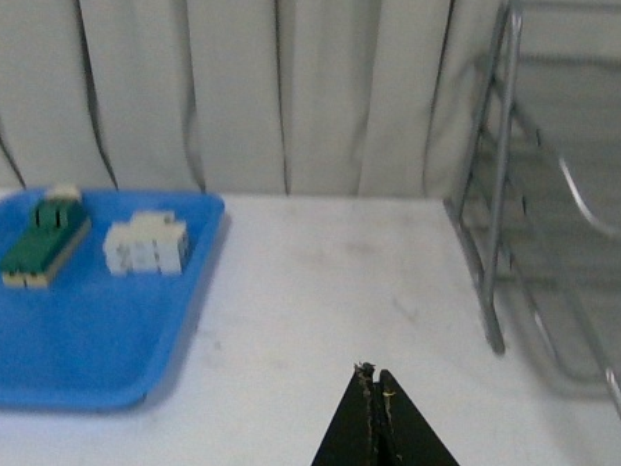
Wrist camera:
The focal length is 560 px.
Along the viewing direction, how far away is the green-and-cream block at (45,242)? Roughly 58.2 cm from the viewpoint.
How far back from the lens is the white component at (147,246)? 56.9 cm or so.
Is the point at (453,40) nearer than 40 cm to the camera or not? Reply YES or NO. NO.
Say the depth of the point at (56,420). 40.9 cm from the camera.
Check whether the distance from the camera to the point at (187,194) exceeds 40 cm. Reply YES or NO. YES.
